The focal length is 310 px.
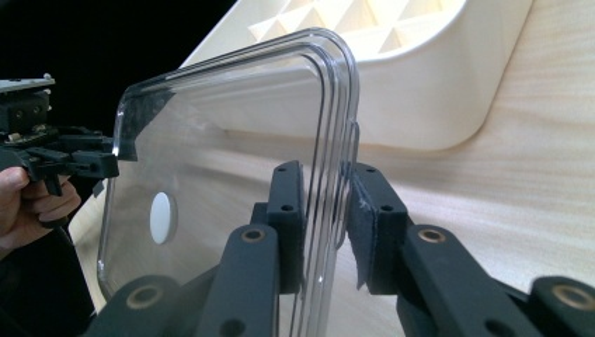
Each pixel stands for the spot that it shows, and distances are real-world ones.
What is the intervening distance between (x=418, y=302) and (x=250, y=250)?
39mm

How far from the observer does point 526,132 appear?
155mm

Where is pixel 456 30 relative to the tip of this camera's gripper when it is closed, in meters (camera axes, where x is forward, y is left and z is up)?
(0.009, -0.055, 0.062)

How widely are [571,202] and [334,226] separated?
0.106 m

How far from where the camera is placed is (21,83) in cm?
30.8

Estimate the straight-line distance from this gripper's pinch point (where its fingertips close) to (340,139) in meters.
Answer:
0.018

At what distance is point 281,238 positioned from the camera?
78mm

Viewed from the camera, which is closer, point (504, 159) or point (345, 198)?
point (345, 198)

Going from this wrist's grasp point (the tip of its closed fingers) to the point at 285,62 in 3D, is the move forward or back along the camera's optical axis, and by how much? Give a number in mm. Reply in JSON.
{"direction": "forward", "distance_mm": 37}

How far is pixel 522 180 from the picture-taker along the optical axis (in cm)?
14.3

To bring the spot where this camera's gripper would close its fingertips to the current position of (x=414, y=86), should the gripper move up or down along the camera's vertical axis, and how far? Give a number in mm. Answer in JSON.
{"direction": "up", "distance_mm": 44}

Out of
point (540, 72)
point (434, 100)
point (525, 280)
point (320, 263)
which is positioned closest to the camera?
point (320, 263)

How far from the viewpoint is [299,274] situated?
0.271 ft

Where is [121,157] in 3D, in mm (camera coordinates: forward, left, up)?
(300, 173, 10)

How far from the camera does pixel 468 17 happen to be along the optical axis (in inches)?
4.86

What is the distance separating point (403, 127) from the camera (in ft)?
0.553

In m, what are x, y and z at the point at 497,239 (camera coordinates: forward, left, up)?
(0.135, -0.089, -0.032)

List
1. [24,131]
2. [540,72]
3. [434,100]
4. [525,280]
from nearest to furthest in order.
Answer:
[525,280], [434,100], [540,72], [24,131]

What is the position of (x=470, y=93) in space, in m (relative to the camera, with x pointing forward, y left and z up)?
(0.148, -0.085, 0.037)

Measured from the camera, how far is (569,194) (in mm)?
130

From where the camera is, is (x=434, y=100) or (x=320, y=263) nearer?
(x=320, y=263)

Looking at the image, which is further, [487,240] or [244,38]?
[244,38]

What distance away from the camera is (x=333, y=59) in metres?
0.116

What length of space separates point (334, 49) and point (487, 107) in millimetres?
104

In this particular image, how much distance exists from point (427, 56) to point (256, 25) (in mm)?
291

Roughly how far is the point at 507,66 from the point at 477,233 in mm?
112

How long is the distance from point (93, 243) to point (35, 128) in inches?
6.23
